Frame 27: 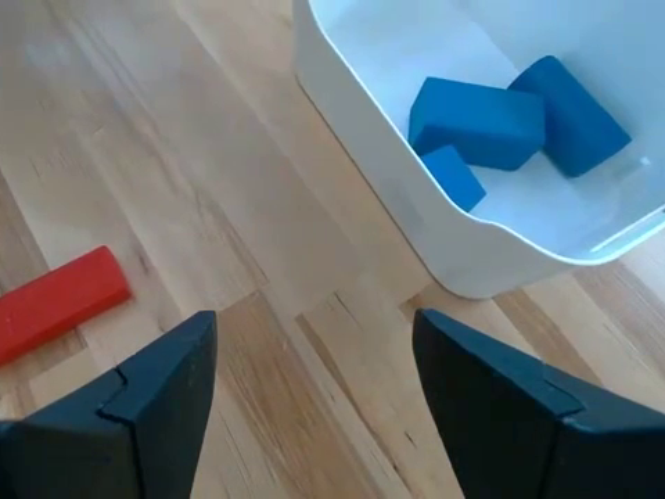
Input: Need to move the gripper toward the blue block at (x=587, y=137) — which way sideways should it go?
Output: Right
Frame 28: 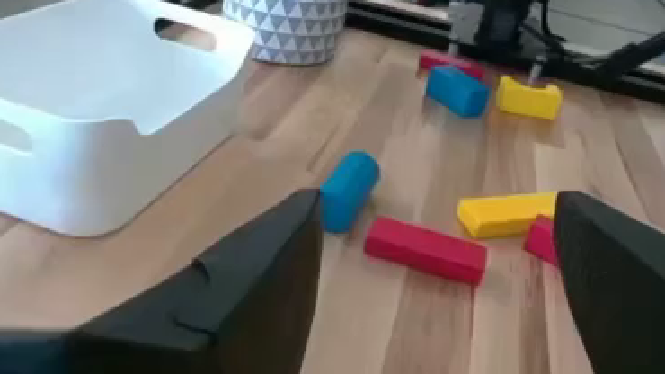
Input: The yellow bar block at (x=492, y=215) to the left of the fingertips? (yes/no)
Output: No
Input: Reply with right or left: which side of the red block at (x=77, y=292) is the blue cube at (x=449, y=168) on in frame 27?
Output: Right
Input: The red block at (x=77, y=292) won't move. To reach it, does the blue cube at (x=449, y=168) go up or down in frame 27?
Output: Down
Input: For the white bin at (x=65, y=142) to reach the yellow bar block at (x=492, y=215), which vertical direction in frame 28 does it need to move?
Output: Down
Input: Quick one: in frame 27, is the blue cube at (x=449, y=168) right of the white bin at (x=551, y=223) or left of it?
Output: Left
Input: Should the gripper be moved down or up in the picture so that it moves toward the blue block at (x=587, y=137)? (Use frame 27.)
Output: Up
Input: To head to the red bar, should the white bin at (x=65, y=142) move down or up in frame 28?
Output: Down
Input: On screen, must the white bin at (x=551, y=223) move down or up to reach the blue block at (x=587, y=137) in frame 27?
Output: Up
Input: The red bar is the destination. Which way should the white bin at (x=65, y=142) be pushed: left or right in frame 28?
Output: Right
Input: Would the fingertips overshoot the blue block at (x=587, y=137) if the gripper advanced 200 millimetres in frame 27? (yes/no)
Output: Yes
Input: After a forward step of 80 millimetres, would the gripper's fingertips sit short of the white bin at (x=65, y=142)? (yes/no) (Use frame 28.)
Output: Yes
